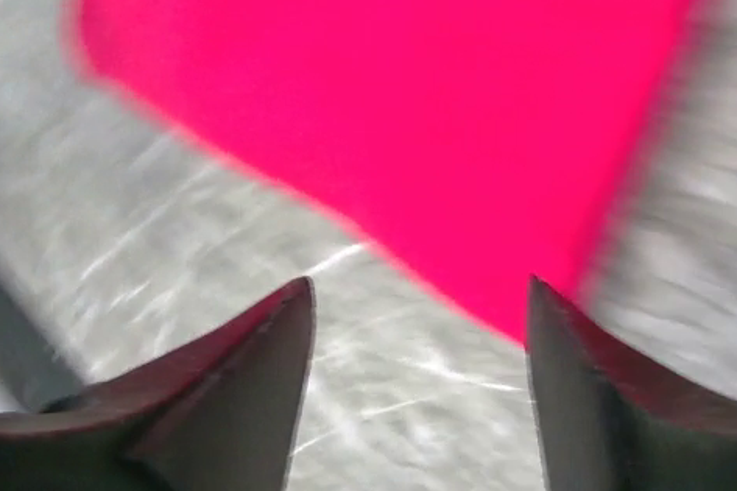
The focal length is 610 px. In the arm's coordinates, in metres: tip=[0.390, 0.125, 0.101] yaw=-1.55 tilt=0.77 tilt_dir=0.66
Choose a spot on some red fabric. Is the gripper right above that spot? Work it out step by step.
Red fabric: at (421, 33)
Spot straight below the gripper: (544, 212)
Error right in the image: about -0.050 m
Error up in the image: about 0.061 m
Image right, in the arm's axes = (cos(yaw), sin(yaw)) = (cos(-1.55), sin(-1.55)) = (0.021, -1.000)
Image up, in the arm's axes = (-sin(yaw), cos(yaw)) = (1.000, 0.021)
Move = error right * image right + error up * image up = -0.050 * (0.021, -1.000) + 0.061 * (1.000, 0.021) = (0.060, 0.051) m
New position = tip + move = (0.390, 0.125) + (0.060, 0.051) = (0.450, 0.176) m
Distance to move = sqrt(0.060^2 + 0.051^2) = 0.079 m
Lined up (within 0.02 m)? 0.079 >= 0.02, so no
